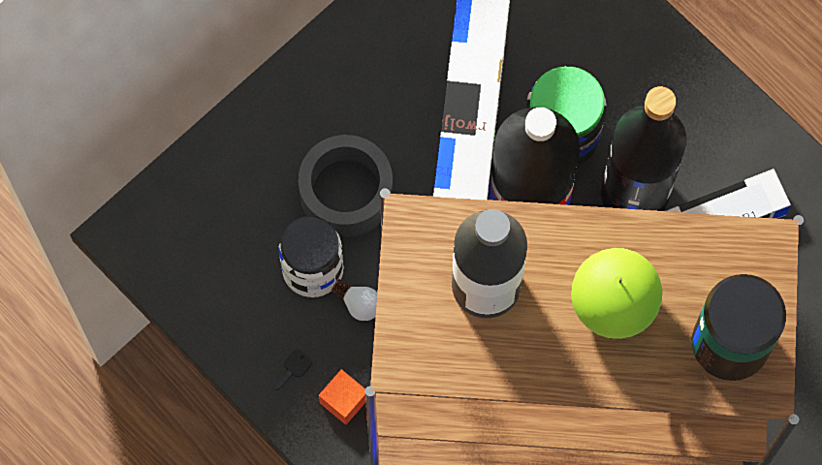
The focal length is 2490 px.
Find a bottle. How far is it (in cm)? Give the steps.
Position in the image: (489, 263)
Edges: (452, 261), (523, 266)
Apparent span = sqrt((523 - 452)**2 + (266 - 261)**2) = 71 px
True span ~ 6.3 cm
Depth = focal length * true span / apparent span = 2490 * 6.3 / 71 = 220.9 cm
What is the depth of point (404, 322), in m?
2.341
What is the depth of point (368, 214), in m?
2.727
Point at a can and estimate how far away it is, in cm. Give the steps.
Position in the image: (739, 326)
Edges: (701, 310), (775, 343)
Apparent span = sqrt((775 - 701)**2 + (343 - 310)**2) = 81 px
True span ~ 7.2 cm
Depth = focal length * true span / apparent span = 2490 * 7.2 / 81 = 221.3 cm
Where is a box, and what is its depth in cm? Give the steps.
Position in the image: (472, 99)
Edges: (446, 95), (498, 101)
Apparent span = sqrt((498 - 446)**2 + (101 - 95)**2) = 52 px
True span ~ 5.6 cm
Depth = focal length * true span / apparent span = 2490 * 5.6 / 52 = 268.2 cm
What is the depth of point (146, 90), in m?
2.868
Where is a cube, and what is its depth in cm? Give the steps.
Position in the image: (343, 396)
Edges: (330, 412), (356, 381)
Apparent span = sqrt((356 - 330)**2 + (412 - 381)**2) = 40 px
True span ~ 4.3 cm
Depth = focal length * true span / apparent span = 2490 * 4.3 / 40 = 267.7 cm
